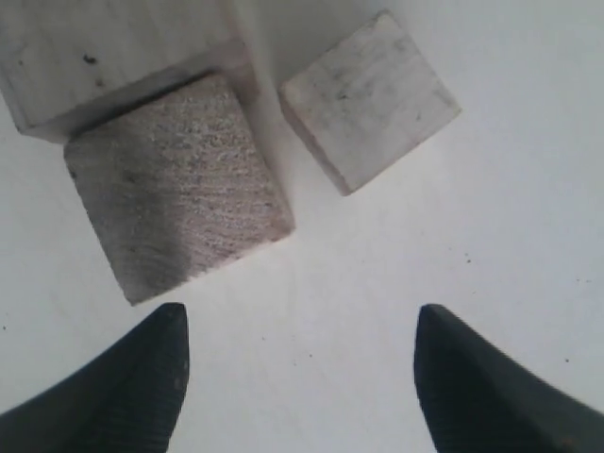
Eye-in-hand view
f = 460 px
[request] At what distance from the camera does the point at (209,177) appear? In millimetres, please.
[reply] Looks like 118 millimetres.
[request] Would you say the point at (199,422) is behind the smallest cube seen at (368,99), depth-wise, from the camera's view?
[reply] Yes.
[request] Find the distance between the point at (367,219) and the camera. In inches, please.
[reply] Somewhere near 7 inches.
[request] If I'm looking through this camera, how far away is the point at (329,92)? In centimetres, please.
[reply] Roughly 13 centimetres.
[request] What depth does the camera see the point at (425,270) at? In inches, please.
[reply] Looks like 7 inches.
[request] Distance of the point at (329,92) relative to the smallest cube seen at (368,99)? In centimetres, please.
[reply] Just about 1 centimetre.
